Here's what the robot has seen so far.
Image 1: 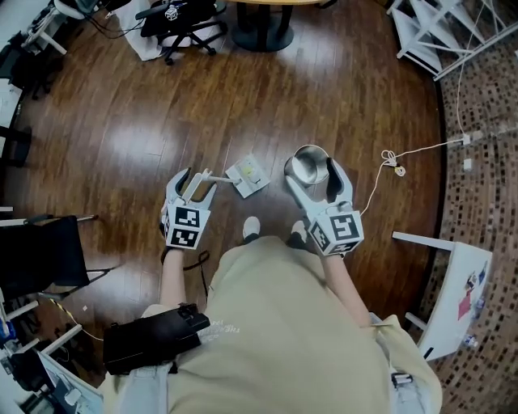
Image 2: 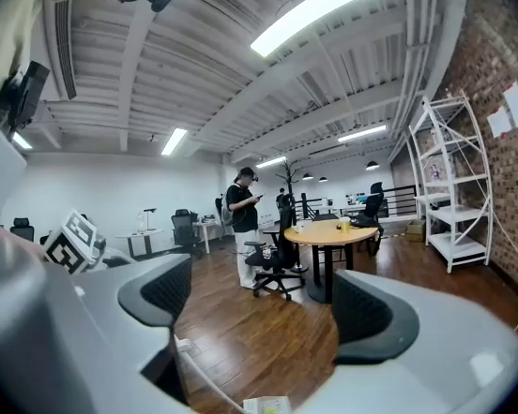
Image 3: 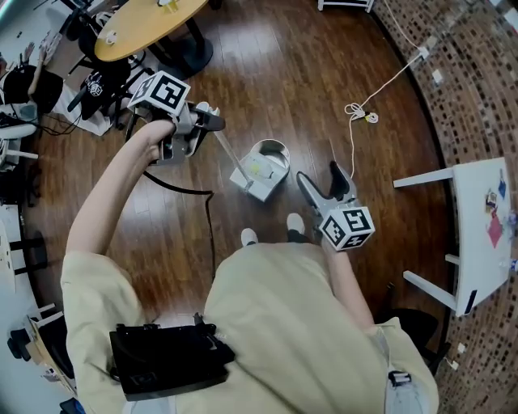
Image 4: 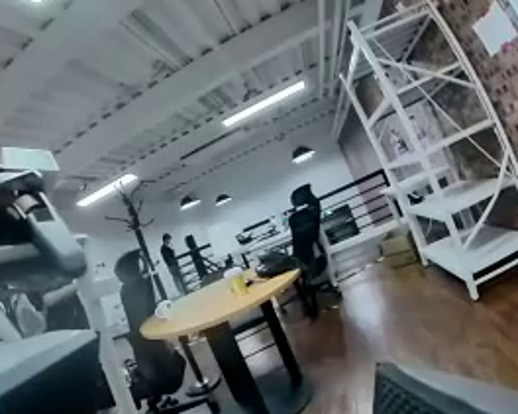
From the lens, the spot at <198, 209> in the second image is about 4.0 m away.
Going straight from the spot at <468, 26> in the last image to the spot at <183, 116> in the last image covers 3.8 m.
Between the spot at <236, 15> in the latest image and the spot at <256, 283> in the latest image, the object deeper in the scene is the spot at <236, 15> in the latest image.
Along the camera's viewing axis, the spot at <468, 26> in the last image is 1.5 m out.
